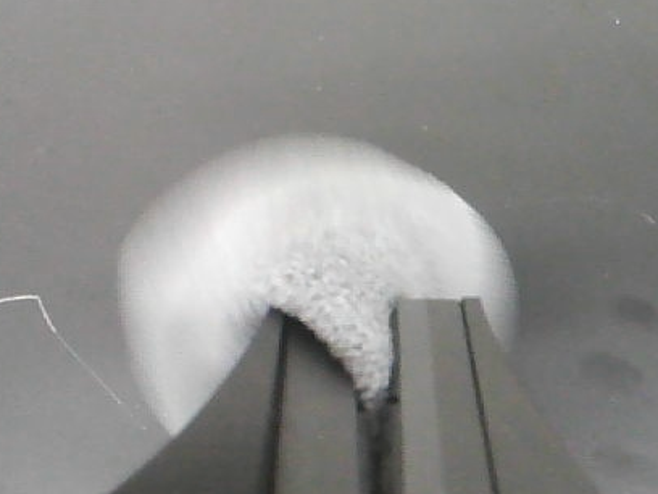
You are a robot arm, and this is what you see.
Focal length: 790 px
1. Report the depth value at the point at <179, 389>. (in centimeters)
about 14.3 cm
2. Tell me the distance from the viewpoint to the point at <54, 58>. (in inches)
about 14.1 in
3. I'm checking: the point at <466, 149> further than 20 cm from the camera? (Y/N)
Y
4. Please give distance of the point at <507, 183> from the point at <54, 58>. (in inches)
about 8.2 in
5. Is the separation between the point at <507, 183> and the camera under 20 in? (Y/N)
Y
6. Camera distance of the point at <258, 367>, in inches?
about 4.0 in
